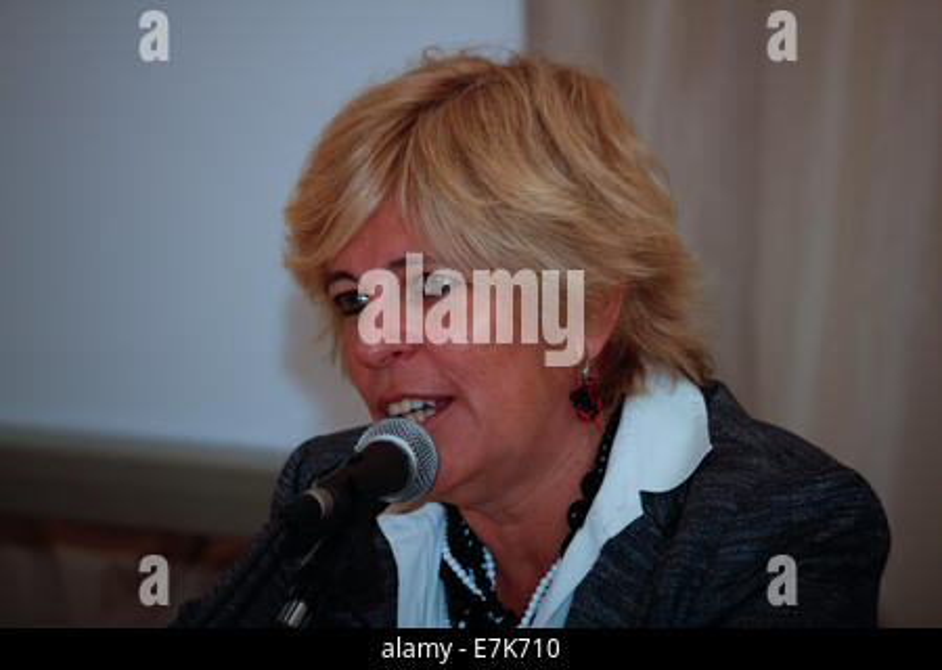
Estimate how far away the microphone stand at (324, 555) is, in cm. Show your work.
Edge pixels: (361, 497), (277, 624)
Physical size across the line of sight ~ 6.8 cm
Size in the image = sqrt((361 - 277)**2 + (624 - 497)**2) = 152 px
Focal length ~ 4100 px
Distance = focal length * physical size / size in the image = 4100 * 6.8 / 152 = 183.4 cm
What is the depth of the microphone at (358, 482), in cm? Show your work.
Edge pixels: (281, 511), (438, 452)
Physical size across the line of sight ~ 7.6 cm
Size in the image = sqrt((438 - 281)**2 + (511 - 452)**2) = 168 px
Distance = focal length * physical size / size in the image = 4100 * 7.6 / 168 = 185.5 cm
